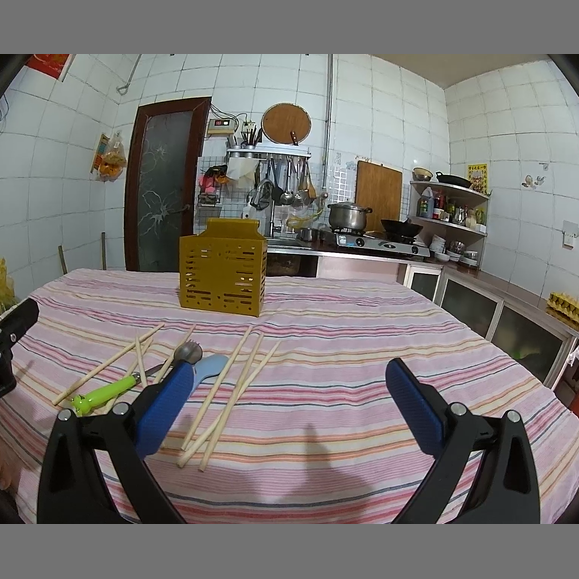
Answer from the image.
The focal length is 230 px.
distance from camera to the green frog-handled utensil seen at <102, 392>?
Roughly 155 mm

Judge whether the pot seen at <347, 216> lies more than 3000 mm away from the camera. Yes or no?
No

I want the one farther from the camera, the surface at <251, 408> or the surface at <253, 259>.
The surface at <253, 259>

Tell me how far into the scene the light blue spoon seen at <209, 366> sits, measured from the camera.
Roughly 249 mm

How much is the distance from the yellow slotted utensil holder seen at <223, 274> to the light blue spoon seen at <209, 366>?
Roughly 180 mm

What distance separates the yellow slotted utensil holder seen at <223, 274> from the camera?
Roughly 386 mm

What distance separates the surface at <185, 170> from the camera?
Roughly 1464 mm

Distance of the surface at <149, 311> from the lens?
Roughly 365 mm

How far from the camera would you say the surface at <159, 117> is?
Roughly 1277 mm

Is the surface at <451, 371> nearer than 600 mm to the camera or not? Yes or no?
Yes

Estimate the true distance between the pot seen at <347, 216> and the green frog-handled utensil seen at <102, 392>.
Roughly 1406 mm

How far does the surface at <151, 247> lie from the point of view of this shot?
Roughly 1625 mm

